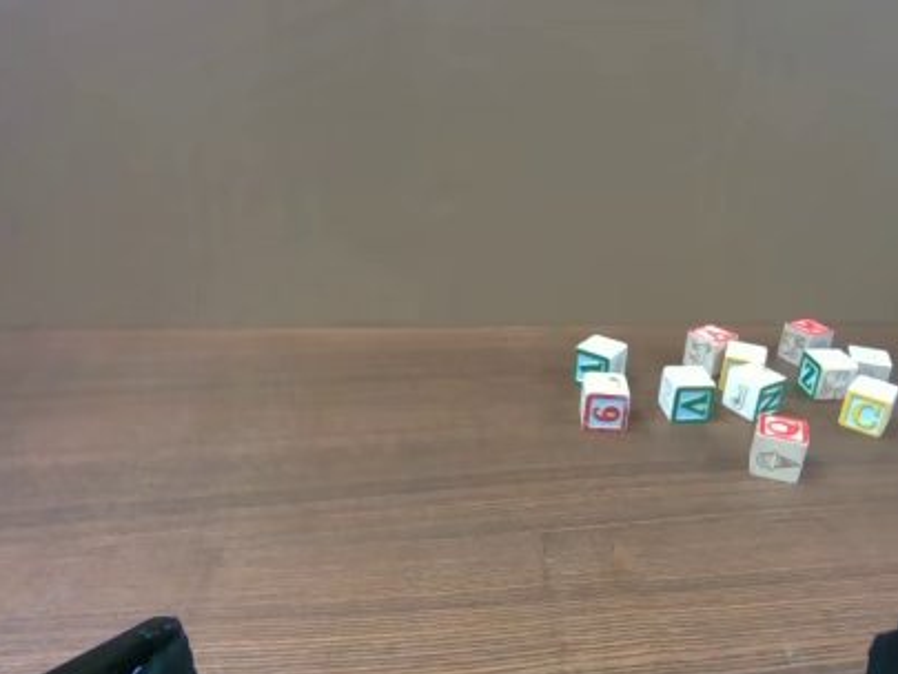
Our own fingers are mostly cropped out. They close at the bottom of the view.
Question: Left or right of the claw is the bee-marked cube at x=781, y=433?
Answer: right

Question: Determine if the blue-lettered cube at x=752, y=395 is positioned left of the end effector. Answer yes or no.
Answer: no

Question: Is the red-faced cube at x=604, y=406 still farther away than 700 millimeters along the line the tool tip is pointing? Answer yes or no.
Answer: no

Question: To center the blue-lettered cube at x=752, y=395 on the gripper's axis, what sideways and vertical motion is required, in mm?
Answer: right 146 millimeters, down 149 millimeters

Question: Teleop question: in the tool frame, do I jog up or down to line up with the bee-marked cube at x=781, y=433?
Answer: down

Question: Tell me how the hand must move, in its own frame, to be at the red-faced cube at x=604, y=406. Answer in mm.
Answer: right 38 millimeters, down 144 millimeters, forward 362 millimeters

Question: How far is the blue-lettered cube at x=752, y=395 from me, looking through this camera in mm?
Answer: roughly 511 millimeters

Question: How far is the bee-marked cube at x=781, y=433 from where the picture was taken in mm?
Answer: roughly 442 millimeters

